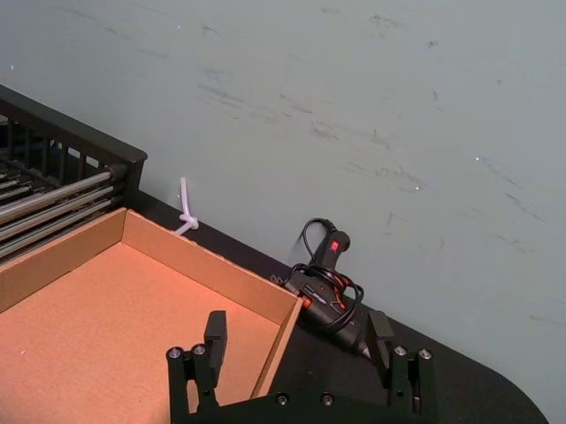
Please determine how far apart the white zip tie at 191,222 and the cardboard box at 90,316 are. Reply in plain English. Looks like 0.176 m.
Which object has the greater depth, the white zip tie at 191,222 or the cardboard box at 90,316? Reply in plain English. That would be the white zip tie.
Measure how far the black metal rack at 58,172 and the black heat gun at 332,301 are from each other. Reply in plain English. Around 0.329 m.
